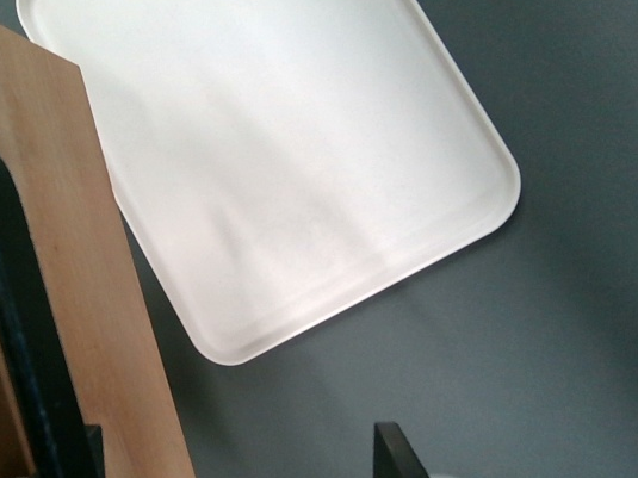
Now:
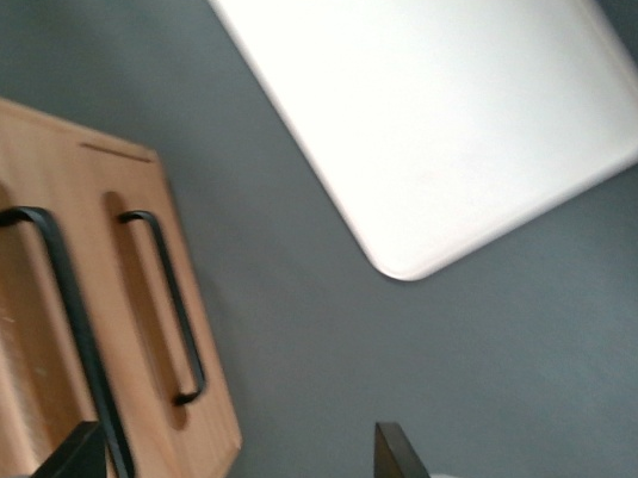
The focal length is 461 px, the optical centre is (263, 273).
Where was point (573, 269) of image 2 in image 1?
[427, 365]
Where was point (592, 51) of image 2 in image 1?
[443, 89]
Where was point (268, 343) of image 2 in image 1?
hidden
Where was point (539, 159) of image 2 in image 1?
[384, 223]
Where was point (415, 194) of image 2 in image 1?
[241, 261]
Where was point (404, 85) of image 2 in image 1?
[226, 127]
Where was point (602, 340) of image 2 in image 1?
[465, 456]
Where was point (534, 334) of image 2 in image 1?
hidden
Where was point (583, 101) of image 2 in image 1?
[435, 152]
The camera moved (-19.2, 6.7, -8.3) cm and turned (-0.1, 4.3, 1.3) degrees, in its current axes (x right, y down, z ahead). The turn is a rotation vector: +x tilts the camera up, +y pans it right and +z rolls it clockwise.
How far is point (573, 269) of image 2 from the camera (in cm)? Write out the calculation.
Same point in image 1: (427, 365)
Lens distortion: small
Corrected for the turn = (427, 365) rotated by (0.1, -4.3, -1.3) degrees = (391, 359)
Parallax in x = 391 − 573 = -182 px
Pixels from centre = 391 − 263 = 128 px
Depth = (focal length × move right − pixels from centre × move ahead) / parallax = (461 × (-19.2) − 128 × (-8.3)) / (-182) = (-8851.2 − (-1062.4)) / (-182) = -7788.8 / (-182) = 42.8 cm
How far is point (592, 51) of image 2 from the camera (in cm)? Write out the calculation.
Same point in image 1: (443, 89)
Lens distortion: small
Corrected for the turn = (443, 89) rotated by (0.1, -4.3, -1.3) degrees = (400, 89)
Parallax in x = 400 − 592 = -192 px
Pixels from centre = 400 − 263 = 137 px
Depth = (focal length × move right − pixels from centre × move ahead) / parallax = (461 × (-19.2) − 137 × (-8.3)) / (-192) = (-8851.2 − (-1137.1)) / (-192) = -7714.1 / (-192) = 40.2 cm
